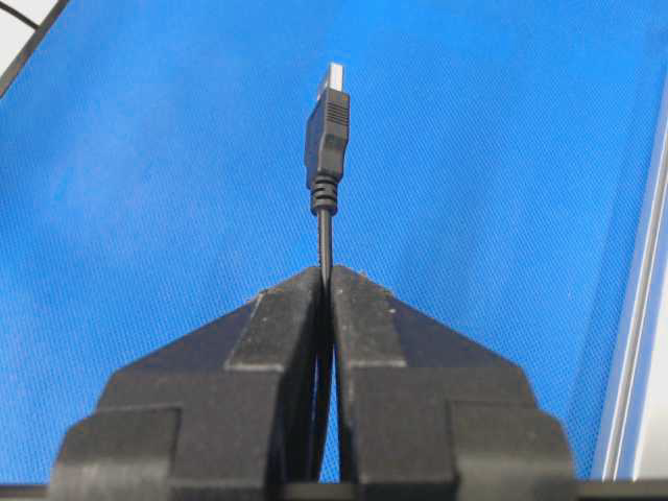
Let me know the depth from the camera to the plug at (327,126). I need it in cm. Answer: 16.7
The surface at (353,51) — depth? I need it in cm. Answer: 28.3
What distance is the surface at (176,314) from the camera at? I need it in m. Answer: 0.231
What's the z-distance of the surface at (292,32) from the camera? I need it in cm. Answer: 28.6
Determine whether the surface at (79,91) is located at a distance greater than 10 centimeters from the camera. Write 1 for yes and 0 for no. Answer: 1
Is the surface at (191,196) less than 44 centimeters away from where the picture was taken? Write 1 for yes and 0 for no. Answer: 1
